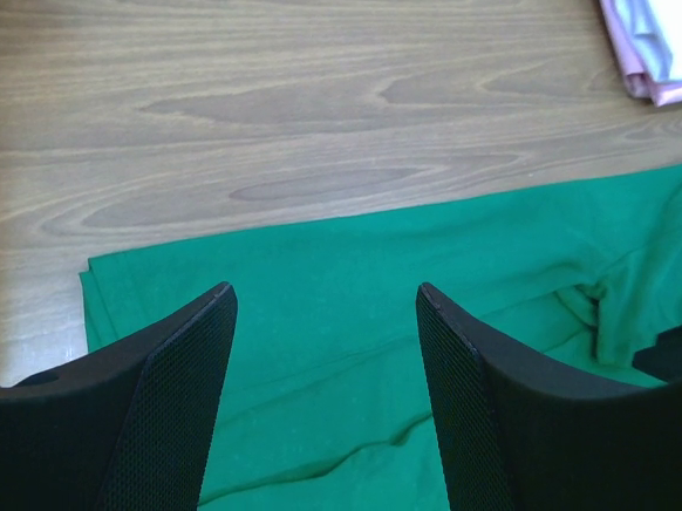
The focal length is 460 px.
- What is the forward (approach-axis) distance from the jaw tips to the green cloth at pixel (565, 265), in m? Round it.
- 0.15 m.
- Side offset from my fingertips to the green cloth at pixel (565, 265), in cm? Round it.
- 20 cm to the right.
